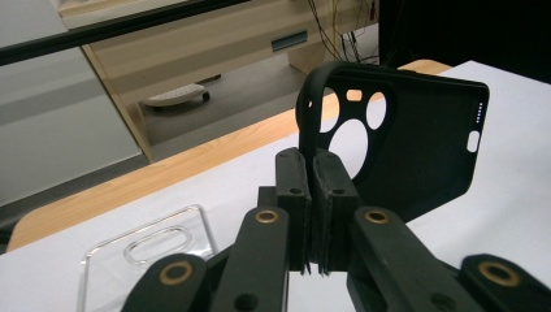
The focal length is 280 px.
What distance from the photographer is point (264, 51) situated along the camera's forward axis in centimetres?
146.8

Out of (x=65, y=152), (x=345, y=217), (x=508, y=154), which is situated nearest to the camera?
(x=345, y=217)

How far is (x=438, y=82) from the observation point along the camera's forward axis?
16.0 cm

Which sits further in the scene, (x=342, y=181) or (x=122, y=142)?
(x=122, y=142)

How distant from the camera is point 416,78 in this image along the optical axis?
5.49 inches

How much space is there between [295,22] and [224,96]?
2.350 ft

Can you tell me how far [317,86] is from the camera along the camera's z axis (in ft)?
0.311

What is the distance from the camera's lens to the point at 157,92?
1.346 m

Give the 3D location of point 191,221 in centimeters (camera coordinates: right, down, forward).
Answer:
(-10.1, 7.9, 33.6)

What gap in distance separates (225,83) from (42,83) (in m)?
1.147

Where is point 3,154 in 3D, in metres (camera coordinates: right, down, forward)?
(-1.127, -0.007, 1.155)

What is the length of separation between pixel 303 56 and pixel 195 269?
6.610ft

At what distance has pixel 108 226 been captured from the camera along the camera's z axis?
0.348 metres

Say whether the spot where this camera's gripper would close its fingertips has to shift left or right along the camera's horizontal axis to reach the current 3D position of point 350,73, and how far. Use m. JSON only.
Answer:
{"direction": "right", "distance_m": 0.018}

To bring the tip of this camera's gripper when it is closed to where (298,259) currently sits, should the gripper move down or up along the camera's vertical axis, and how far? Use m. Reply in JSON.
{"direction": "down", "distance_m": 0.024}

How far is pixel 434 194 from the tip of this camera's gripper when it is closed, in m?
0.119

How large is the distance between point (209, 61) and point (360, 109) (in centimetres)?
136.4

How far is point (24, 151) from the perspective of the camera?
46.58 inches

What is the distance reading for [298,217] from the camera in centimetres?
8.1

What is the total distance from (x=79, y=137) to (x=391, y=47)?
152.7 cm

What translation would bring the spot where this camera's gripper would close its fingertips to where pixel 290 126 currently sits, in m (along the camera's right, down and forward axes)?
(0.015, -0.058, 0.379)

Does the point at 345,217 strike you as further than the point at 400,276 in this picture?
Yes

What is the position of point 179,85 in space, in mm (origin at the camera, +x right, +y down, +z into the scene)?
(-472, -345, 1374)

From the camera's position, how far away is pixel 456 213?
291mm

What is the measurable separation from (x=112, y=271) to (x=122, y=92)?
1.182m

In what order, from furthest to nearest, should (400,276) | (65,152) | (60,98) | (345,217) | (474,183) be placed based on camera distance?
(65,152) → (60,98) → (474,183) → (345,217) → (400,276)
